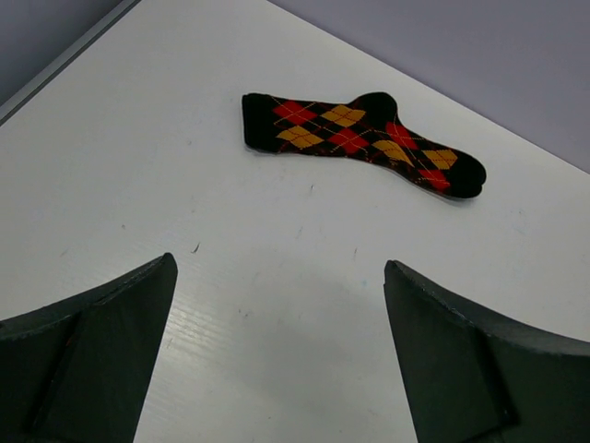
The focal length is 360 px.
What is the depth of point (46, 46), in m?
0.406
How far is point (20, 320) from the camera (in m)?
0.081
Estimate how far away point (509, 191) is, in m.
0.498
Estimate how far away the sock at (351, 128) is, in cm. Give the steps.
True size ≈ 30.4 cm
Edges: (242, 102), (475, 159)
Size in the image = √((475 − 242)² + (159 − 102)²) = 240 px
Distance from the camera = focal length × true size ÷ size in the image = 360 × 30.4 ÷ 240 = 45.6 cm
